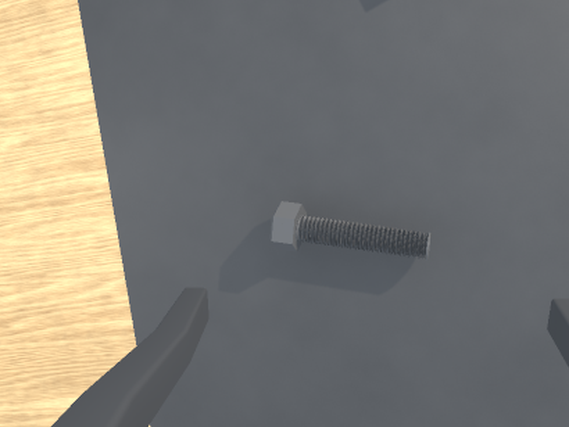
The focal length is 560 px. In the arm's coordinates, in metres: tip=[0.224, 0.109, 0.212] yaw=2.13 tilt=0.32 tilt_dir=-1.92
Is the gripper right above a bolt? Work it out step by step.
Bolt: at (339, 233)
Where the gripper would land: (418, 221)
Gap right in the image ≈ -0.043 m
Gap up in the image ≈ -0.006 m
Image right, in the arm's axes = (cos(yaw), sin(yaw)) = (cos(2.13), sin(2.13)) = (-0.531, 0.848)
Image up, in the arm's axes = (-sin(yaw), cos(yaw)) = (-0.848, -0.531)
Move = gap right × image right + gap up × image up = -0.043 × (-0.531, 0.848) + (-0.006) × (-0.848, -0.531) = (0.028, -0.033) m
Goal = tip + move = (0.224, 0.109) + (0.028, -0.033) = (0.252, 0.076) m
Distance to move = √(0.028² + (-0.033)²) = 0.043 m
Lined up (within 0.02 m)? 0.043 ≥ 0.02, so no
